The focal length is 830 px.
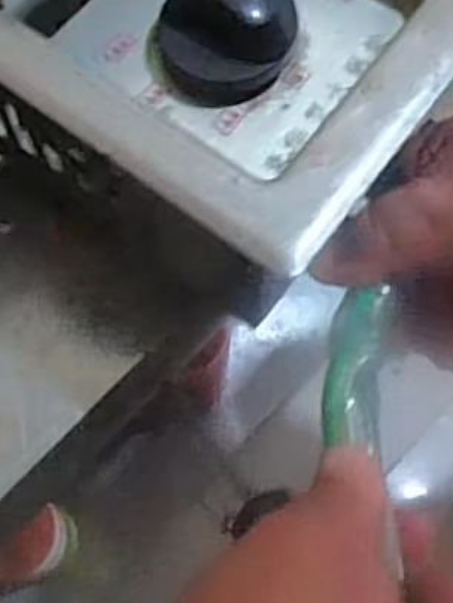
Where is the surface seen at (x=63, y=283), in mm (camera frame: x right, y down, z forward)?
(-64, -7, 322)

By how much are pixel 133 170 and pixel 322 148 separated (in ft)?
0.15

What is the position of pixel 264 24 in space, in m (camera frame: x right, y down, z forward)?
(0.011, -0.082, 0.246)

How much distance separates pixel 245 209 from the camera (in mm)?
203

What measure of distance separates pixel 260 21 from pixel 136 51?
41mm

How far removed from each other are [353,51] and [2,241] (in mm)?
154

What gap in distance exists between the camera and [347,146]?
207 millimetres

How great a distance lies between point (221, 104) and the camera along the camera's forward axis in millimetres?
255

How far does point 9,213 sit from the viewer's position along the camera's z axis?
13.01 inches

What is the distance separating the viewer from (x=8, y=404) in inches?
11.99

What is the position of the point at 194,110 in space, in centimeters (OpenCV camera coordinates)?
(-1.0, -5.8, 25.3)

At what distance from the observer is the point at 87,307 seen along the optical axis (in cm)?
32.0

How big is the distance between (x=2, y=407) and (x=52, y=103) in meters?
0.13

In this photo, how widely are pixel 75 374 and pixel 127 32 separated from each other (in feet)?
0.41

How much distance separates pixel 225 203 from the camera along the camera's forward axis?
20.4 centimetres

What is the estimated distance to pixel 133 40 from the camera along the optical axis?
261 millimetres

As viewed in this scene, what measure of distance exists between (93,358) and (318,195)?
14.1cm

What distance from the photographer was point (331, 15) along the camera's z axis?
10.40 inches
